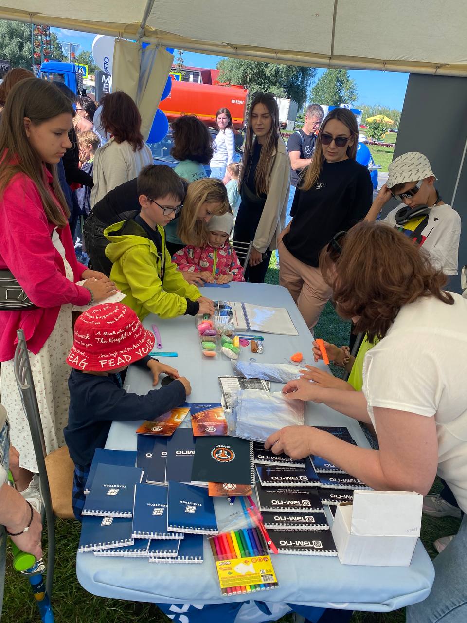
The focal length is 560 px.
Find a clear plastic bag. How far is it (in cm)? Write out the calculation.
Location: (262, 413)
Edges: (228, 418), (302, 410)
Apparent span = √((302 - 228)² + (418 - 410)²) = 74 px
Real span ≈ 21.3 cm
Depth = focal length · real span / apparent span = 560 · 21.3 / 74 = 161.2 cm
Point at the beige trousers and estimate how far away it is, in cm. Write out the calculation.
Location: (303, 286)
Edges: (279, 242), (319, 317)
Apparent span = √((319 - 279)² + (317 - 242)²) = 85 px
Real span ≈ 45.6 cm
Depth = focal length · real span / apparent span = 560 · 45.6 / 85 = 300.4 cm
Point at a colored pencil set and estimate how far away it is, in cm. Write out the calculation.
Location: (242, 561)
Edges: (227, 531), (257, 591)
Apparent span = √((257 - 227)² + (591 - 531)²) = 67 px
Real span ≈ 14.2 cm
Depth = focal length · real span / apparent span = 560 · 14.2 / 67 = 118.7 cm
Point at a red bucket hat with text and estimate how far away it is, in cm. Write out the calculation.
Location: (108, 338)
Edges: (68, 353), (144, 328)
Apparent span = √((144 - 68)² + (353 - 328)²) = 80 px
Real span ≈ 22.4 cm
Depth = focal length · real span / apparent span = 560 · 22.4 / 80 = 156.8 cm
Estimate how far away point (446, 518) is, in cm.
228.4
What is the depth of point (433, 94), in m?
3.652
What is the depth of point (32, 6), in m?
3.207
